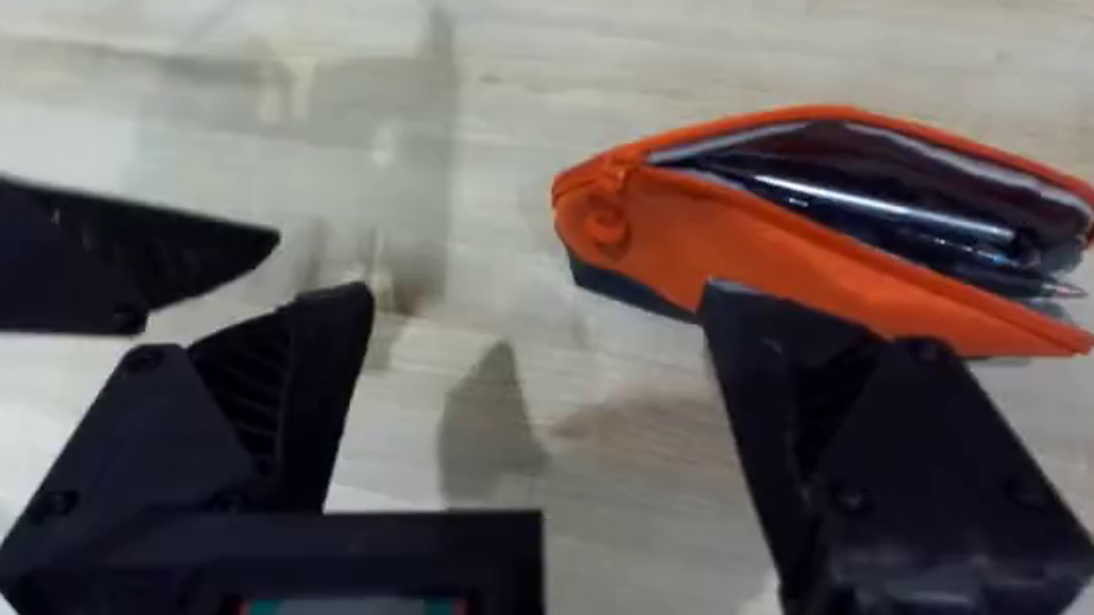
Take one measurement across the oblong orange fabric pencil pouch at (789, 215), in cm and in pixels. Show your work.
Actual size: about 22.7 cm
Opposite edges: (555, 186), (1081, 253)
Size in pixels = sqrt((1081 - 555)^2 + (253 - 186)^2) = 530 px
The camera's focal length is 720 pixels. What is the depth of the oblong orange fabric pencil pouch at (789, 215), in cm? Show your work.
Distance = focal length * actual size / size in pixels = 720 * 22.7 / 530 = 30.8 cm
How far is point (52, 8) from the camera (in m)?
0.475
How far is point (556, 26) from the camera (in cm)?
42.3
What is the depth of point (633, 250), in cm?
32.2
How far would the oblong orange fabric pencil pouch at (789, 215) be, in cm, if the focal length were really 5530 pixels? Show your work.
Distance = focal length * actual size / size in pixels = 5530 * 22.7 / 530 = 236.9 cm
